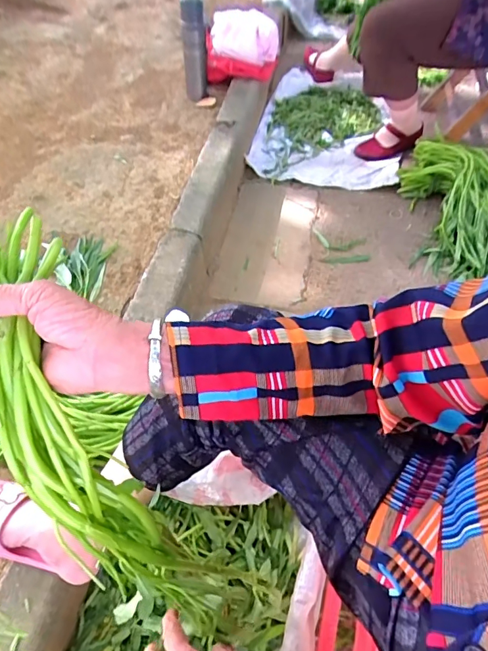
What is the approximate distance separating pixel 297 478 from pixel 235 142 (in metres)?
1.07

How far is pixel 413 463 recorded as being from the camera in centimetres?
33.3

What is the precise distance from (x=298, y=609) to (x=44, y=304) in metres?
0.50

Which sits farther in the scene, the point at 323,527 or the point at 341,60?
the point at 341,60

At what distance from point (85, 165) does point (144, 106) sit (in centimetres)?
34.6

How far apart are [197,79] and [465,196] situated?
2.863 ft

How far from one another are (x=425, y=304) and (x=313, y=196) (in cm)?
102.2

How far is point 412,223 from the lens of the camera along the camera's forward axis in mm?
1159

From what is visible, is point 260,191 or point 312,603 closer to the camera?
point 312,603

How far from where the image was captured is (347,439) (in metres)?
0.34

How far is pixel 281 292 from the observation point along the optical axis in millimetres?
1006

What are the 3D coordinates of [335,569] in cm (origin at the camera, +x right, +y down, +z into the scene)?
(7.6, 20.1, 34.8)

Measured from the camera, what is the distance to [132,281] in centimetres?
90.5

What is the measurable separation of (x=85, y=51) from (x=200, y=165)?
95.2 centimetres

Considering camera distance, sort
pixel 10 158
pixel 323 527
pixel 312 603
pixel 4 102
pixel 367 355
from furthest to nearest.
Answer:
pixel 4 102 → pixel 10 158 → pixel 312 603 → pixel 323 527 → pixel 367 355

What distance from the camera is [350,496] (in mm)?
329

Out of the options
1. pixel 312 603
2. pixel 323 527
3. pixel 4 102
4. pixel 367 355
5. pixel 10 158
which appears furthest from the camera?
pixel 4 102

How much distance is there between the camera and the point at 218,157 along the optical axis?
111.7 cm

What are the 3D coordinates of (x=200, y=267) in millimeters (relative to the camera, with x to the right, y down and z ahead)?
(-101, -133, 982)

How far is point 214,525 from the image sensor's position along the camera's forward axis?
645 millimetres

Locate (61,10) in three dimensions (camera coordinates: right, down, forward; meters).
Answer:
(-0.799, -1.381, 1.875)

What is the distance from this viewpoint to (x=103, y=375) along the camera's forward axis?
0.28 metres

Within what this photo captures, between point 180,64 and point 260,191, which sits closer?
point 260,191
